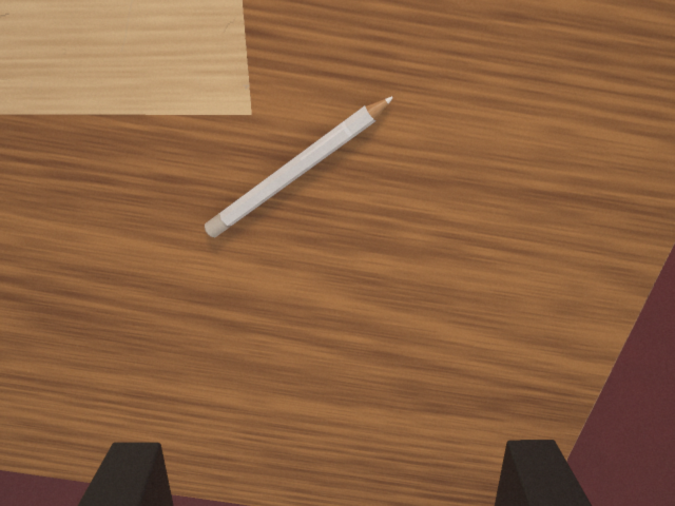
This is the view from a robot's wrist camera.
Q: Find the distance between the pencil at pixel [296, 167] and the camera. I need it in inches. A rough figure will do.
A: Somewhere near 12 in.
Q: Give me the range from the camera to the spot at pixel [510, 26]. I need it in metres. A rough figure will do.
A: Approximately 0.27 m.
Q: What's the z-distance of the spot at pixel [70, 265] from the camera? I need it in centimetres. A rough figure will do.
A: Estimated at 35 cm.
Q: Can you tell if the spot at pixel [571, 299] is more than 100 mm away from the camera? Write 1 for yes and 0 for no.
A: 1
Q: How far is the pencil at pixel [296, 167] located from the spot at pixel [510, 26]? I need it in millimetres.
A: Best guess: 122 mm.
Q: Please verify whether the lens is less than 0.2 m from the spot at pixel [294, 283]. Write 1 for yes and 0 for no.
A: 0
